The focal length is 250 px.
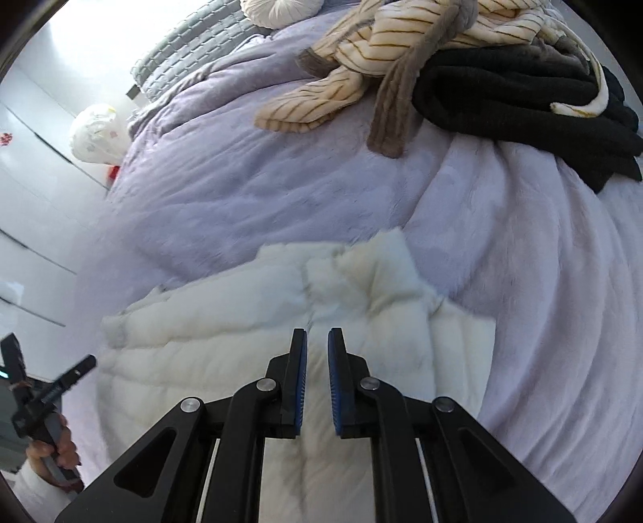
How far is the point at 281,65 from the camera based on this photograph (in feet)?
1.61

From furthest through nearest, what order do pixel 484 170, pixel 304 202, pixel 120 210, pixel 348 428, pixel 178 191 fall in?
pixel 120 210
pixel 178 191
pixel 304 202
pixel 484 170
pixel 348 428

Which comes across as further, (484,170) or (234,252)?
(234,252)

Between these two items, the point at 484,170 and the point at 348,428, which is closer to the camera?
the point at 348,428

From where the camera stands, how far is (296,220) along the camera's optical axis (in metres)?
0.32

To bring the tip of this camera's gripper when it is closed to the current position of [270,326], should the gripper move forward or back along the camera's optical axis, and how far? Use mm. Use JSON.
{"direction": "forward", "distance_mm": 73}

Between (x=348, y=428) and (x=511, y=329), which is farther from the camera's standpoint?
(x=511, y=329)

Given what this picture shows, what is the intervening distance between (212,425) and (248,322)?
0.15 m

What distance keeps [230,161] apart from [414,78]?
1.273 feet

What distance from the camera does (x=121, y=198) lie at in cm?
74.2

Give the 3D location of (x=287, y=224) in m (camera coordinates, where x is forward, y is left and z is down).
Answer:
(0.321, 0.040, -0.068)

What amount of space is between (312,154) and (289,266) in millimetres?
232

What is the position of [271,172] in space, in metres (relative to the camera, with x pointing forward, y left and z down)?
(0.386, 0.078, -0.175)

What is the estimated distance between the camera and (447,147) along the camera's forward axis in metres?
0.26

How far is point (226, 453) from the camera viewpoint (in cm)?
4.8

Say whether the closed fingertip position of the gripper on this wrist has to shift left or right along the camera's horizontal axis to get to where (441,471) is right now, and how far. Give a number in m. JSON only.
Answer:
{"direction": "right", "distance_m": 0.034}

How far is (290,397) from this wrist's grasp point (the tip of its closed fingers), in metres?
0.05

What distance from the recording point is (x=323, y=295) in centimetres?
21.7

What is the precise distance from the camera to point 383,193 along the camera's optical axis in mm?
281

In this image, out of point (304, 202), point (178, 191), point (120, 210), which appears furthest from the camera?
point (120, 210)

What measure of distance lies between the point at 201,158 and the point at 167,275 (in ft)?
1.06

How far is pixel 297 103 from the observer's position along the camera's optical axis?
0.34m

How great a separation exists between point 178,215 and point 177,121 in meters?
0.70

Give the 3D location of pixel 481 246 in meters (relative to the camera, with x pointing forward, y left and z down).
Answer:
(0.201, -0.159, -0.028)

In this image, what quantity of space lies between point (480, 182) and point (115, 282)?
2.546ft

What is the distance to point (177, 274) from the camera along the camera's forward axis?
0.38m

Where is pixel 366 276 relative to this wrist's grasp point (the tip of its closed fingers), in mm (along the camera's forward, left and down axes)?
(79, -41, -36)
